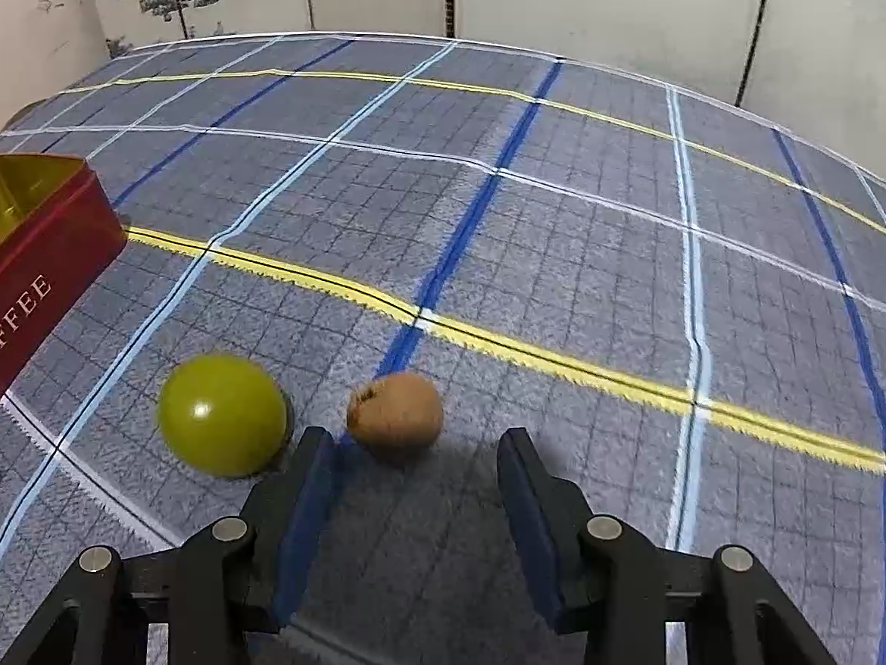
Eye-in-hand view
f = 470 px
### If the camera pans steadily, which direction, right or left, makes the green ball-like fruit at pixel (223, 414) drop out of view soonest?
Right

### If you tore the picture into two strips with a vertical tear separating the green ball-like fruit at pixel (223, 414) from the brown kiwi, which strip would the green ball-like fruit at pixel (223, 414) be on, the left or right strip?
Left

